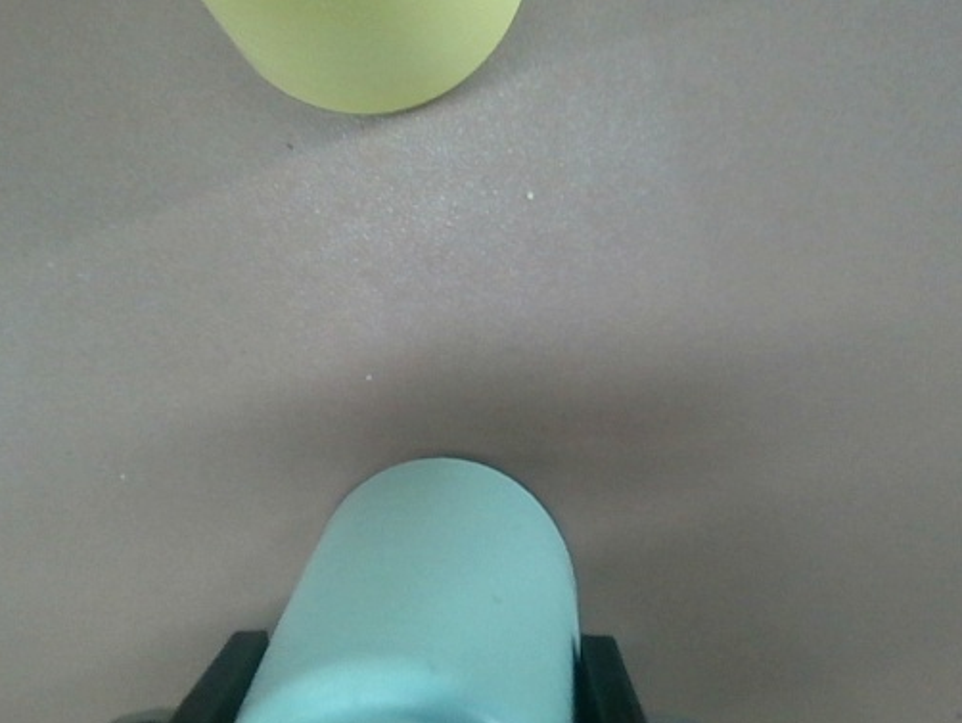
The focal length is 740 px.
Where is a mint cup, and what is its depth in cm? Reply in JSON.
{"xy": [407, 722], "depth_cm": 10.9}
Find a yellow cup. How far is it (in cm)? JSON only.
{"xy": [361, 23], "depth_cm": 13.3}
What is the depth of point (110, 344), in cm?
18.5
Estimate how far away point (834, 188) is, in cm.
17.1
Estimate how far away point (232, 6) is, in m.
0.13
